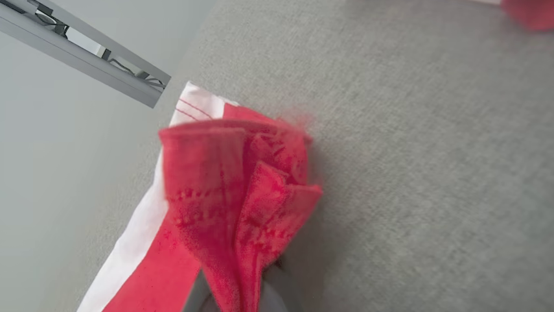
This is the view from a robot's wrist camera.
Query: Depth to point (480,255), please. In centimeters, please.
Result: 7.5 cm
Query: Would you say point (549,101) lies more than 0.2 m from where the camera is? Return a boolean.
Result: false
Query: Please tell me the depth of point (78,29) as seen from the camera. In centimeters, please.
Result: 50.4 cm
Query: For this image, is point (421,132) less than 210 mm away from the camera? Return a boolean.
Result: true
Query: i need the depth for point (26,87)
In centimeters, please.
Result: 48.6 cm
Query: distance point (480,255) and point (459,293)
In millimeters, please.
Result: 10 mm
